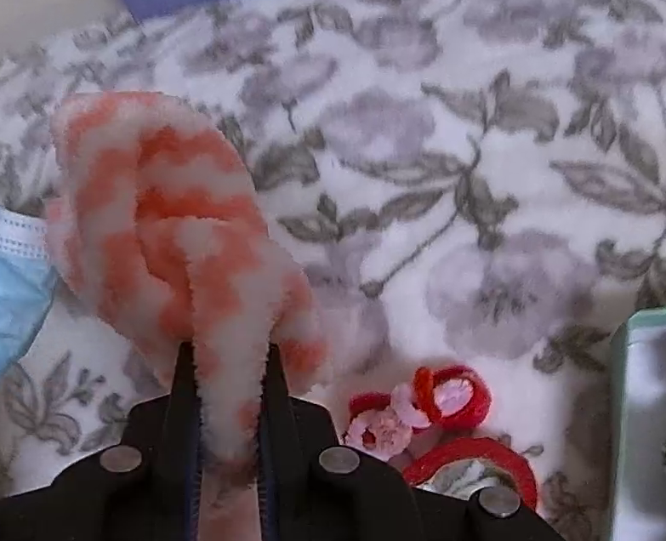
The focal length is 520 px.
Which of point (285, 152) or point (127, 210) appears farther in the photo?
point (285, 152)

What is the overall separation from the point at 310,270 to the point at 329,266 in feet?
0.033

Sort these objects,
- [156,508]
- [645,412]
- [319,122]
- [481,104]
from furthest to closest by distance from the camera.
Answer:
[319,122] → [481,104] → [645,412] → [156,508]

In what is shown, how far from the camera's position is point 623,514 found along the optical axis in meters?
0.167

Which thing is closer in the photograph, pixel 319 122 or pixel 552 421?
pixel 552 421

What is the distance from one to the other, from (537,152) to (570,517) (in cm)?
16.9

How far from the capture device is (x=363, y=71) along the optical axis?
0.303 m

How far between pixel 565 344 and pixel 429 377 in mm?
68

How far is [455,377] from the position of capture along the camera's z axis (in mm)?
197

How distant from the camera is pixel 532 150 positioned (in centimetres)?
24.8

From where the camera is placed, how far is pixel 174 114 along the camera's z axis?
0.126 metres

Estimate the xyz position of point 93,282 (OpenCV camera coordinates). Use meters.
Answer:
(-0.057, 0.004, 0.115)

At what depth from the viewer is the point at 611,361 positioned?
19.7cm

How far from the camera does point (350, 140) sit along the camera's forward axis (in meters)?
0.267

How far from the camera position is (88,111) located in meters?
0.119

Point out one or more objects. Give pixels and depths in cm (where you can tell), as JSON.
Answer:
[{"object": "pink-and-white fluffy cloth", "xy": [179, 235], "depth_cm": 11.6}, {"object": "grey floral blanket", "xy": [510, 150], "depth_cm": 25.1}, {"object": "tray", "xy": [629, 388]}]

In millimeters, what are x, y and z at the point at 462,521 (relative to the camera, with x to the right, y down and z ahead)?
(23, 41, 77)

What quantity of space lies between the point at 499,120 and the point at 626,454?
0.566 ft
